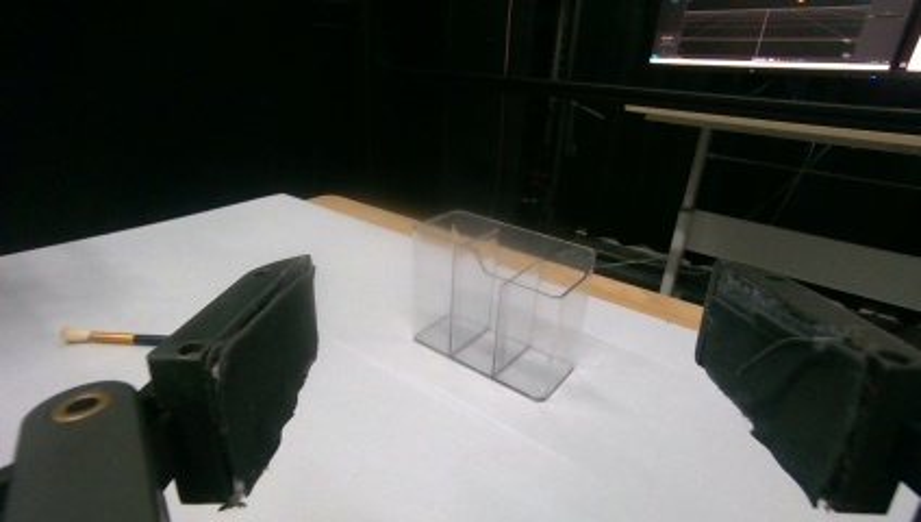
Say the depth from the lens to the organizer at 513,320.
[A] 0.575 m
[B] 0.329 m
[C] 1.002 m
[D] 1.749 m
B
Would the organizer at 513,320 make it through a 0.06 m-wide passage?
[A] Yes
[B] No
B
